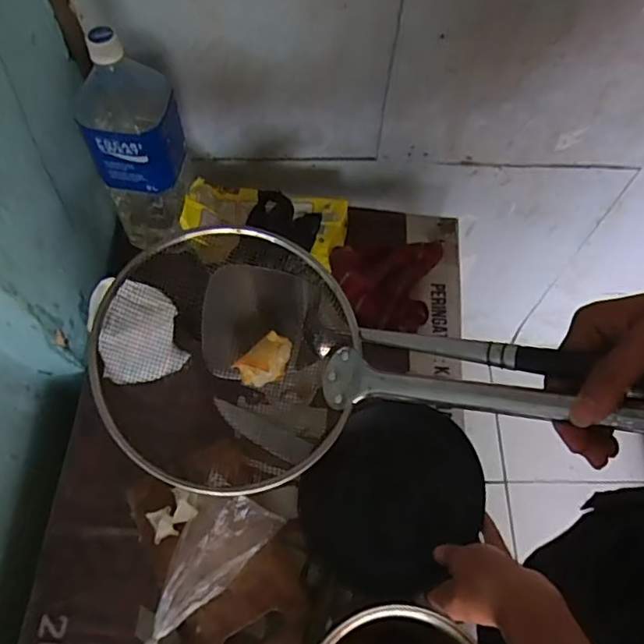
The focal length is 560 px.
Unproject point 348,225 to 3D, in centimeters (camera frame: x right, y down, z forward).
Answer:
(3.8, -14.2, 83.1)

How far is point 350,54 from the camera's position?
2.237 ft

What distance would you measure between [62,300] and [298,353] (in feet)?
1.071

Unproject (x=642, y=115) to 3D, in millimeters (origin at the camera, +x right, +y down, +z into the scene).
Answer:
(434, -281, 765)

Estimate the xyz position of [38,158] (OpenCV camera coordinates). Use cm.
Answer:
(-30.5, -17.6, 60.7)

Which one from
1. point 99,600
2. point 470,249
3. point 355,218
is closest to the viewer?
point 99,600

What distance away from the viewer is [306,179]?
0.887m

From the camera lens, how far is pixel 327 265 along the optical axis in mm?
775

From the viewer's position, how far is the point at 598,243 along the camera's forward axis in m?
1.063

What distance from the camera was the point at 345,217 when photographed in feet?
2.643

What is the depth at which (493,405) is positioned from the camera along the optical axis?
0.382 metres

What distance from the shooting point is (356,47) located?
673 mm

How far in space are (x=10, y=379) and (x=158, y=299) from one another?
0.237 m

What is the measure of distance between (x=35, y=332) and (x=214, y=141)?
0.378 m

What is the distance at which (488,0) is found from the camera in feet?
1.998

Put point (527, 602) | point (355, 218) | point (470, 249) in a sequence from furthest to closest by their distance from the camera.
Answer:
1. point (470, 249)
2. point (355, 218)
3. point (527, 602)

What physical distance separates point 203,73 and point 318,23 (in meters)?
0.161

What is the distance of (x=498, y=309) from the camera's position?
133.5 cm

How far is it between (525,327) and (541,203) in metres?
0.545

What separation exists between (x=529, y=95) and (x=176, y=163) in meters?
0.456

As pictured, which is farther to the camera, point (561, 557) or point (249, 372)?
point (561, 557)

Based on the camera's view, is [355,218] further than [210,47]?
Yes
